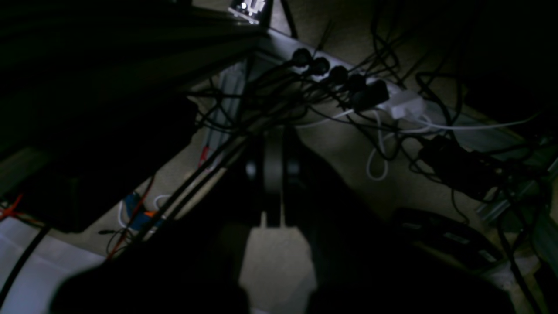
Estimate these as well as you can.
Question: 370mm: is the point at x=316, y=17 farther than that from the camera?
Answer: yes

Question: Which one is deeper in the image, the point at x=399, y=191 or the point at x=447, y=93?
Answer: The point at x=399, y=191 lies farther out.

Question: Say which is more distant from the camera: the point at x=401, y=192 or the point at x=363, y=74.
Answer: The point at x=401, y=192, by depth.

Question: How much is the distance from the point at x=401, y=192 to the point at x=362, y=75?
Answer: Looks like 342mm.

Question: depth of the point at x=448, y=69
Answer: 528mm from the camera.

Question: Estimate the true distance between the point at x=363, y=74 and the point at x=399, y=191.
Answer: That's roughly 337mm.

Question: Need depth of the point at x=362, y=75 from the camera.
Answer: 550mm.

